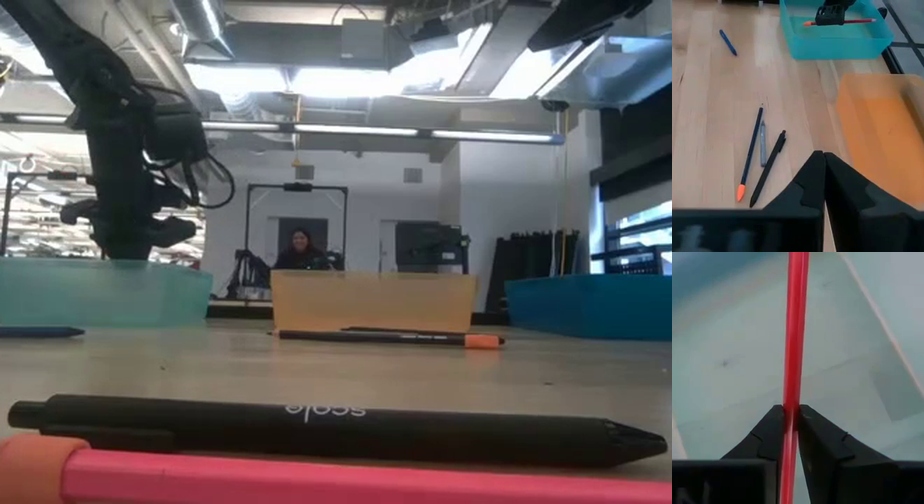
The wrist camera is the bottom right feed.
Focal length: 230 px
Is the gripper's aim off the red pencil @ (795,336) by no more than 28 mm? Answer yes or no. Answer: No.
